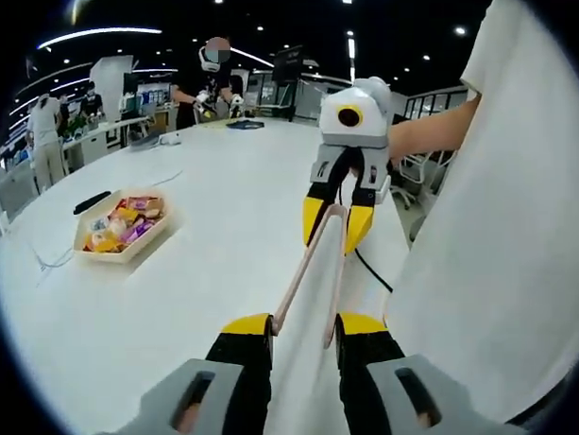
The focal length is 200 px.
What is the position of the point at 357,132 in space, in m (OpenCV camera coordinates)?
(0.072, -0.091, 0.193)

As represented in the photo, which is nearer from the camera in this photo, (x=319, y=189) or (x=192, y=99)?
(x=319, y=189)

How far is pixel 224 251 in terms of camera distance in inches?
10.68

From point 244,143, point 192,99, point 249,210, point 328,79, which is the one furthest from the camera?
point 328,79

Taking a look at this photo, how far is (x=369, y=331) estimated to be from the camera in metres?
0.078

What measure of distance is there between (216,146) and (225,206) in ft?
1.585

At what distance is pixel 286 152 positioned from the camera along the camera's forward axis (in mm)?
743

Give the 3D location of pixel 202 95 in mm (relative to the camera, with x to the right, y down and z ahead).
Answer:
(-628, -867, 1130)

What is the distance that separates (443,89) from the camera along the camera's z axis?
10.330ft

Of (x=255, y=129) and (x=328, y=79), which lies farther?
(x=328, y=79)

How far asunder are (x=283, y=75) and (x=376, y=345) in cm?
213.2

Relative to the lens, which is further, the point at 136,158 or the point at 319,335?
the point at 136,158

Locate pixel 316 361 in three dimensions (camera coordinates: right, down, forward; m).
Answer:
(0.025, 0.140, 0.156)

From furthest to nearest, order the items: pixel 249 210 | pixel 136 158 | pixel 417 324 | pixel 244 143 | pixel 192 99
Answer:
1. pixel 192 99
2. pixel 244 143
3. pixel 136 158
4. pixel 249 210
5. pixel 417 324

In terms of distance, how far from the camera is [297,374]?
0.473 ft

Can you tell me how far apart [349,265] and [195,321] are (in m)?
0.219

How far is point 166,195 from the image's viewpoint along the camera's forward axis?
376 millimetres

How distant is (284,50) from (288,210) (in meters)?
1.972

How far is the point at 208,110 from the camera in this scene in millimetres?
1234

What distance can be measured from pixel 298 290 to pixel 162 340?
0.561 feet

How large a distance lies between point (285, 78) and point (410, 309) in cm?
205.3

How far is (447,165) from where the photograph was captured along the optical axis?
2.112 metres

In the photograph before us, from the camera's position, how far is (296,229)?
33.6cm
